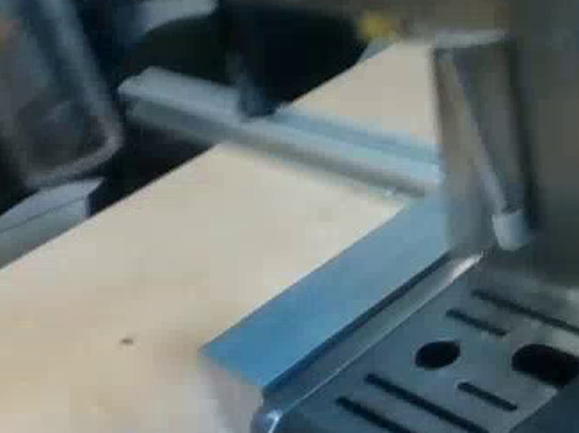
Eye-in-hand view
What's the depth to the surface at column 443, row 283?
about 47.4 centimeters
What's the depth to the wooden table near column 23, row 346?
about 64.0 centimeters
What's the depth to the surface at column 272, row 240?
about 66.1 centimeters
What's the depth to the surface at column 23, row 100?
about 42.3 centimeters
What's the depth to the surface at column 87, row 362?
about 60.5 centimeters
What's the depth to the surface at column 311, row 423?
about 41.0 centimeters
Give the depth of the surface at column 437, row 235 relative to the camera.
about 51.2 centimeters
